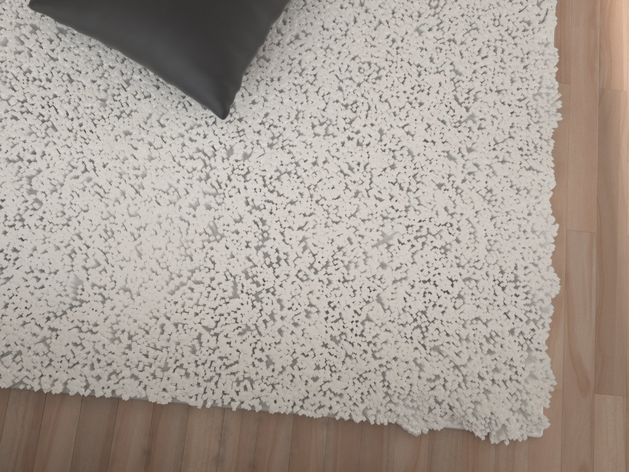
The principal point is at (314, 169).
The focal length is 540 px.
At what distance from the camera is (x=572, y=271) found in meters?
1.45

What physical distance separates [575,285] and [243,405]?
0.92m

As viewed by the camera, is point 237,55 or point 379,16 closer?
point 237,55

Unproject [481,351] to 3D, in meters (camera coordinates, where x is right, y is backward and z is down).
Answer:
(0.42, -1.37, 0.46)

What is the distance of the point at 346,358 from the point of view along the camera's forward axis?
133 cm

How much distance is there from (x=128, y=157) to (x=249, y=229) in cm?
36

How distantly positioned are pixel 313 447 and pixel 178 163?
2.57ft

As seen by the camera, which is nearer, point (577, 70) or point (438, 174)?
point (438, 174)

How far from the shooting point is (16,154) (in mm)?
1355

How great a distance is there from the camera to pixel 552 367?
4.60ft

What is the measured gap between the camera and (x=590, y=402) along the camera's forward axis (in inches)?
54.9

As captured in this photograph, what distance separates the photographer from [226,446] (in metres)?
1.31

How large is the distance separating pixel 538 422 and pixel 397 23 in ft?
3.59

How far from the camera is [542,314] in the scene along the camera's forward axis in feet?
4.58

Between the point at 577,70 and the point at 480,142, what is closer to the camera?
the point at 480,142

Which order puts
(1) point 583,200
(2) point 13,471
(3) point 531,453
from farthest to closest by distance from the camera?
(1) point 583,200 > (3) point 531,453 > (2) point 13,471

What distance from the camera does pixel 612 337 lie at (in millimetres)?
1428

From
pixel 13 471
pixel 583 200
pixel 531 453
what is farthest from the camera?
pixel 583 200

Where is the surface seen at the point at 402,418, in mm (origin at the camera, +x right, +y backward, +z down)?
(216, -1327, 611)

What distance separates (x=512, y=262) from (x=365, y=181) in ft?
1.43

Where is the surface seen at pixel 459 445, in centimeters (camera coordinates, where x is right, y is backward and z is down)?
(36, -135, 69)

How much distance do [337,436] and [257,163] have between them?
0.71 meters

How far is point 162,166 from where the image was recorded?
4.55 feet
